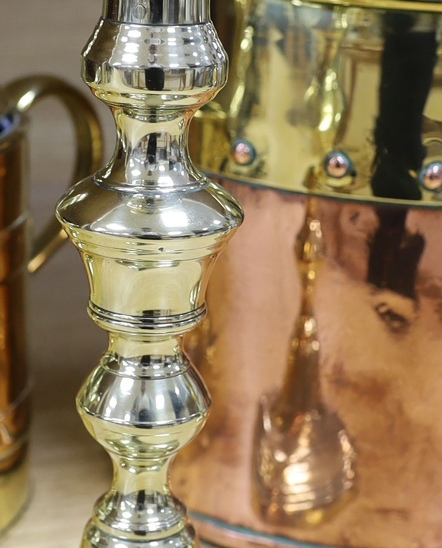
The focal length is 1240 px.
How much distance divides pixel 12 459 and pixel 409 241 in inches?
7.8

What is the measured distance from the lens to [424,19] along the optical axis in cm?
44

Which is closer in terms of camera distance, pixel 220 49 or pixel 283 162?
pixel 220 49

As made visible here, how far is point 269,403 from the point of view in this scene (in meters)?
0.50

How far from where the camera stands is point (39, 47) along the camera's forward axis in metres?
0.88

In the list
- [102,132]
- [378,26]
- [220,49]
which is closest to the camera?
[220,49]

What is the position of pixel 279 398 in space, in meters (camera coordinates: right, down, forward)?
(0.02, 0.05, 0.49)

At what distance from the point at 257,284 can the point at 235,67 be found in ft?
0.28

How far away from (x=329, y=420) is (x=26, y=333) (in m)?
0.14

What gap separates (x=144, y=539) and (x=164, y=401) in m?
0.05

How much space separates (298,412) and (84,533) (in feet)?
0.36

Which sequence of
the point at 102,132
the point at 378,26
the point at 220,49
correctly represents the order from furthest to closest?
the point at 102,132 → the point at 378,26 → the point at 220,49

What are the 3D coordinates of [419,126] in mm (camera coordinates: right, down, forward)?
(71, -53, 453)

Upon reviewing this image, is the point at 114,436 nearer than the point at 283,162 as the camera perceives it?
Yes

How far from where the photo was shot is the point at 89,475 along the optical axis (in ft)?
1.94

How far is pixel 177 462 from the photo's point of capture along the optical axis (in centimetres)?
53

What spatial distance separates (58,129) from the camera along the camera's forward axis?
913 millimetres

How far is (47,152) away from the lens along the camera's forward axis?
0.91 metres

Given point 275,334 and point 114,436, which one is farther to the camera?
point 275,334

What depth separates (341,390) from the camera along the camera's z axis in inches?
19.1

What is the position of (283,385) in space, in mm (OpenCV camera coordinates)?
(25, 44, 492)

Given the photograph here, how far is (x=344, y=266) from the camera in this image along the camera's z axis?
0.47 metres

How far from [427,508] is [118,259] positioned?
0.19 metres
